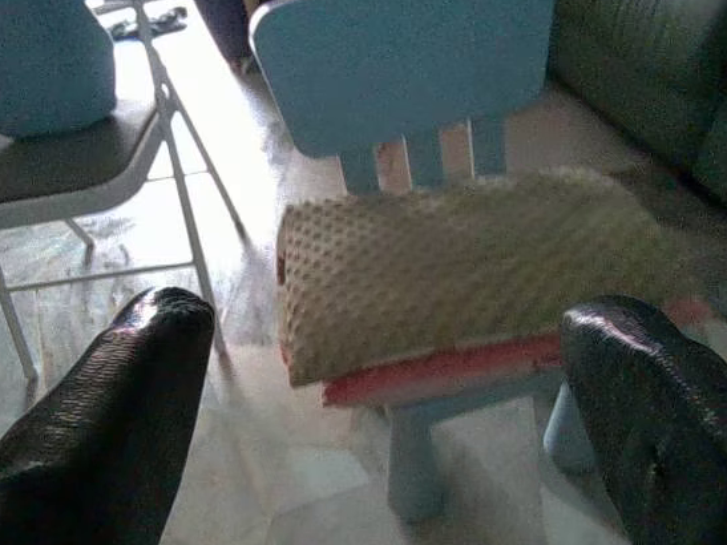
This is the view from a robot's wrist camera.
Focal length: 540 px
Of the point at column 164, row 293 and the point at column 521, row 346, the one with the larger depth is the point at column 521, row 346.
Between the point at column 87, row 258 and the point at column 407, row 448, the one more in the foreground is the point at column 407, row 448.
Measured point to point, the point at column 387, row 398 and the point at column 407, row 448 are 162 millimetres apart.
From the viewpoint of this photo, the point at column 475, row 239 is 585 millimetres away.
Compared with the point at column 576, row 344, the point at column 387, row 398 is farther from the lens by 456 millimetres.
The estimated distance from the point at column 87, row 258 to the point at column 521, row 346 is 1124 millimetres.
